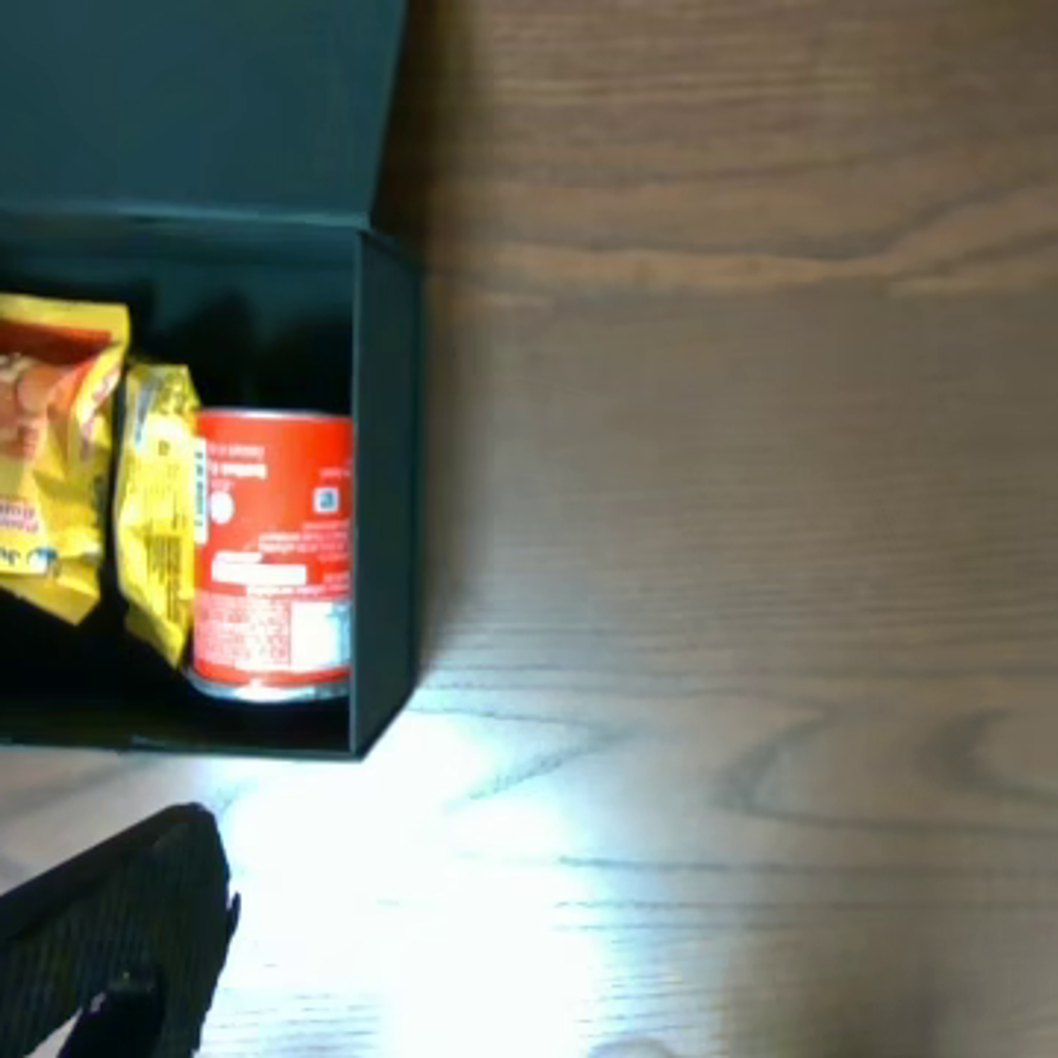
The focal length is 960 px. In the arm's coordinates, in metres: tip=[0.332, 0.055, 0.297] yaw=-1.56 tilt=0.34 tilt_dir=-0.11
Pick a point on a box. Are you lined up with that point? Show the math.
Box: at (77, 148)
Spot straight below the gripper: (644, 543)
Error right in the image: about -0.183 m
Error up in the image: about 0.134 m
Image right, in the arm's axes = (cos(yaw), sin(yaw)) = (cos(-1.56), sin(-1.56)) = (0.011, -1.000)
Image up, in the arm's axes = (-sin(yaw), cos(yaw)) = (1.000, 0.011)
Move = error right * image right + error up * image up = -0.183 * (0.011, -1.000) + 0.134 * (1.000, 0.011) = (0.132, 0.184) m
New position = tip + move = (0.332, 0.055) + (0.132, 0.184) = (0.464, 0.239) m
Distance to move = sqrt(0.132^2 + 0.184^2) = 0.226 m
Lined up (within 0.02 m)? 0.226 >= 0.02, so no
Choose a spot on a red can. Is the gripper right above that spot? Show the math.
Red can: at (274, 465)
Spot straight below the gripper: (644, 543)
Error right in the image: about -0.129 m
Error up in the image: about 0.033 m
Image right, in the arm's axes = (cos(yaw), sin(yaw)) = (cos(-1.56), sin(-1.56)) = (0.011, -1.000)
Image up, in the arm's axes = (-sin(yaw), cos(yaw)) = (1.000, 0.011)
Move = error right * image right + error up * image up = -0.129 * (0.011, -1.000) + 0.033 * (1.000, 0.011) = (0.032, 0.129) m
New position = tip + move = (0.332, 0.055) + (0.032, 0.129) = (0.364, 0.184) m
Distance to move = sqrt(0.032^2 + 0.129^2) = 0.133 m
Lined up (within 0.02 m)? 0.133 >= 0.02, so no
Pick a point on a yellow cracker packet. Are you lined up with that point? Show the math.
Yellow cracker packet: at (157, 495)
Spot straight below the gripper: (644, 543)
Error right in the image: about -0.181 m
Error up in the image: about 0.021 m
Image right, in the arm's axes = (cos(yaw), sin(yaw)) = (cos(-1.56), sin(-1.56)) = (0.011, -1.000)
Image up, in the arm's axes = (-sin(yaw), cos(yaw)) = (1.000, 0.011)
Move = error right * image right + error up * image up = -0.181 * (0.011, -1.000) + 0.021 * (1.000, 0.011) = (0.019, 0.181) m
New position = tip + move = (0.332, 0.055) + (0.019, 0.181) = (0.351, 0.236) m
Distance to move = sqrt(0.019^2 + 0.181^2) = 0.182 m
Lined up (within 0.02 m)? 0.182 >= 0.02, so no
